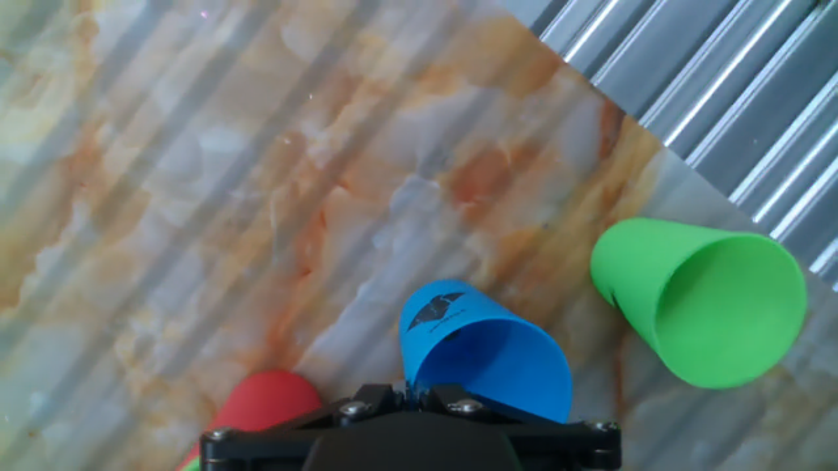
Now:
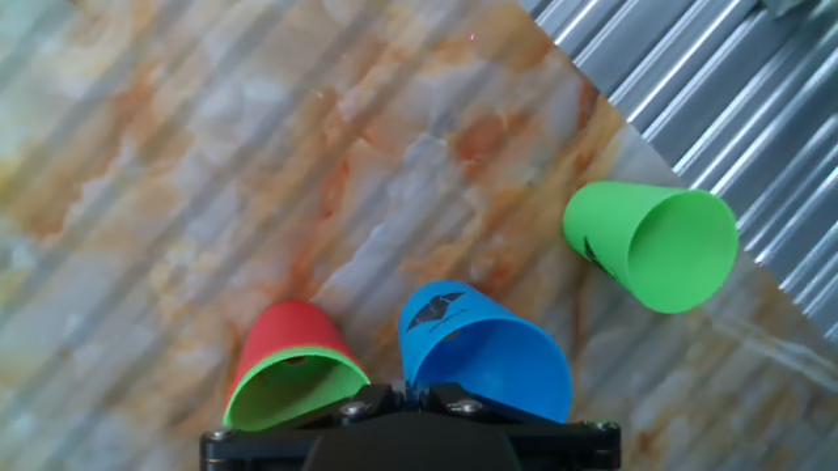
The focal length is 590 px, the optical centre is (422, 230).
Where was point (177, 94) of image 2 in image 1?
[128, 151]
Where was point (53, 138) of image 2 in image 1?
[2, 207]
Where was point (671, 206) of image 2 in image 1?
[715, 252]
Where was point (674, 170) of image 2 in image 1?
[731, 200]
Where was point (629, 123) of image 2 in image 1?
[666, 147]
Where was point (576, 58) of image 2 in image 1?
[594, 76]
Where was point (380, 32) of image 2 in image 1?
[351, 64]
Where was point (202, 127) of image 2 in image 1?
[158, 185]
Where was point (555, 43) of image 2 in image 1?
[565, 60]
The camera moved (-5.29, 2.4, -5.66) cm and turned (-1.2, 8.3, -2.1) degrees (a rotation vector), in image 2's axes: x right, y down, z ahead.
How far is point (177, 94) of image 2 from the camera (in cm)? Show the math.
In image 1: (128, 151)
Lens distortion: small
Corrected for the turn = (128, 151) rotated by (1.2, -8.3, 2.1) degrees = (15, 117)
Parallax in x = 15 − 177 = -162 px
Pixels from centre = 15 − 422 = -407 px
Depth = (focal length × move right − pixels from centre × move ahead) ÷ parallax = (590 × (-5.29) − (-407) × (-5.66)) ÷ (-162) = (-3121.1 − 2303.62) ÷ (-162) = -5424.72 ÷ (-162) = 33.5 cm
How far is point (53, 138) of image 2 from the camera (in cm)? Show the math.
In image 1: (2, 207)
Lens distortion: small
Corrected for the turn = (2, 207) rotated by (1.2, -8.3, 2.1) degrees = (-142, 172)
Parallax in x = -142 − 53 = -195 px
Pixels from centre = -142 − 422 = -564 px
Depth = (focal length × move right − pixels from centre × move ahead) ÷ parallax = (590 × (-5.29) − (-564) × (-5.66)) ÷ (-195) = (-3121.1 − 3192.24) ÷ (-195) = -6313.34 ÷ (-195) = 32.4 cm
